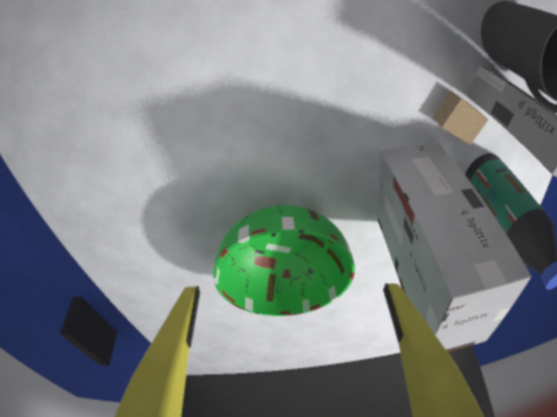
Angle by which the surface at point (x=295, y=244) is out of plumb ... 90 degrees
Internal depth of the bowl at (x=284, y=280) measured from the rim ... 72 mm
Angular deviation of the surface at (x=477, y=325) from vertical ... 90 degrees
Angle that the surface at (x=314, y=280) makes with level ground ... 66 degrees
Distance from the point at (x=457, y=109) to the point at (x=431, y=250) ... 160 mm
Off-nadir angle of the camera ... 41 degrees
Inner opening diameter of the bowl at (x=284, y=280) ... 159 mm
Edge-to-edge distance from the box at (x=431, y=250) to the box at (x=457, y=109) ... 22 mm
